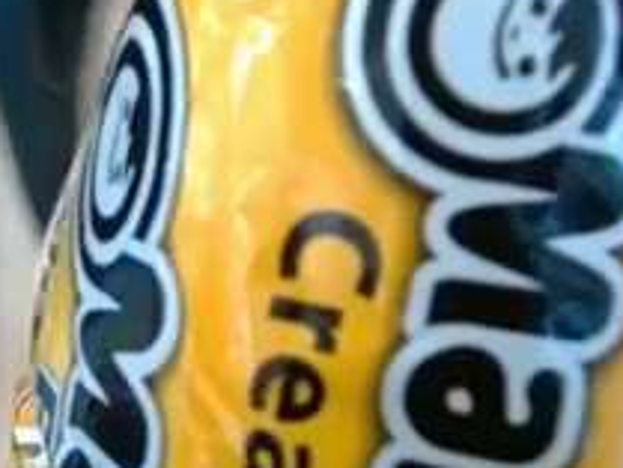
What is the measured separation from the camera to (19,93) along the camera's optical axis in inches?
7.59

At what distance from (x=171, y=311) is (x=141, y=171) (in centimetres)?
1.1

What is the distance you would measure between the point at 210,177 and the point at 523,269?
0.064ft

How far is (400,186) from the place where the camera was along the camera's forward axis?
0.058 meters

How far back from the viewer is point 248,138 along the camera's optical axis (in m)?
0.061

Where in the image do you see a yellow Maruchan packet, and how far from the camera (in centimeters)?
(427, 359), 5.7 centimeters

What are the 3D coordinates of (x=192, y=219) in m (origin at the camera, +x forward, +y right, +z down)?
(0.063, -0.008, -0.001)

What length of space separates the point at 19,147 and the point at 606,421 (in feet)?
0.519

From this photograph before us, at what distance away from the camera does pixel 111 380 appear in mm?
67

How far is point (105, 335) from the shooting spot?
0.068 m

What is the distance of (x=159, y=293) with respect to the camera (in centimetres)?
6.4

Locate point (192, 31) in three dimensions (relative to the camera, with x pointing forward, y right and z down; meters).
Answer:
(0.064, -0.008, -0.013)

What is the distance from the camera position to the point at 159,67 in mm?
67

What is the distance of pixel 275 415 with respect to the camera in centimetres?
5.8

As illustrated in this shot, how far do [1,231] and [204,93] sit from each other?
0.253 m
